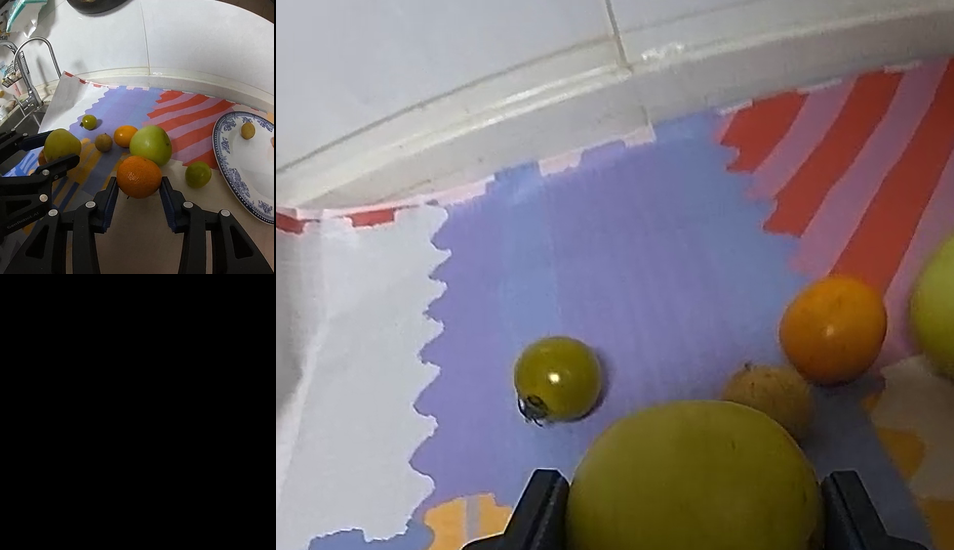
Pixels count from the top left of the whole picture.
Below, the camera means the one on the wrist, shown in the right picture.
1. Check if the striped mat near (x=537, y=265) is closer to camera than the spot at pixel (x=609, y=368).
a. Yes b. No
b
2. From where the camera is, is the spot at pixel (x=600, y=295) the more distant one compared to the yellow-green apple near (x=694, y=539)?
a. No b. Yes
b
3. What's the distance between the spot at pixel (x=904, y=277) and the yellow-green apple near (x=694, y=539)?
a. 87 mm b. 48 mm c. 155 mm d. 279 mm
c
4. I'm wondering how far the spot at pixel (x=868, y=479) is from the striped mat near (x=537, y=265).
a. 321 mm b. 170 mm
b
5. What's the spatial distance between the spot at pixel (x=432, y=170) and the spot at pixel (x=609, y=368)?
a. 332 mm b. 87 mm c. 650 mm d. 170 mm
d
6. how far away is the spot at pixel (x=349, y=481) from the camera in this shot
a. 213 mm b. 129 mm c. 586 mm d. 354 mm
a
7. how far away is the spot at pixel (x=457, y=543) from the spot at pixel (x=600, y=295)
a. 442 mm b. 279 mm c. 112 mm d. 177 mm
c
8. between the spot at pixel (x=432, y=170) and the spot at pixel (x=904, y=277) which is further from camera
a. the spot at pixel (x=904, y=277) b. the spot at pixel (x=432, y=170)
b
